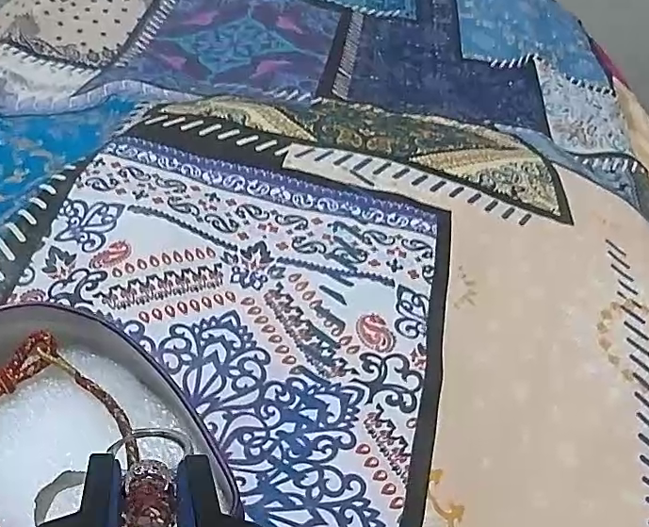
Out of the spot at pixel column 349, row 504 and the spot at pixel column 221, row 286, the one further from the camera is the spot at pixel column 221, row 286.
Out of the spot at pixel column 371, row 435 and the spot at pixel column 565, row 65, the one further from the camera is the spot at pixel column 565, row 65.
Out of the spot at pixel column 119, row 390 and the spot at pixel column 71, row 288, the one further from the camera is the spot at pixel column 71, row 288.
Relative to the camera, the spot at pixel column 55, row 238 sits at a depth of 9 inches.
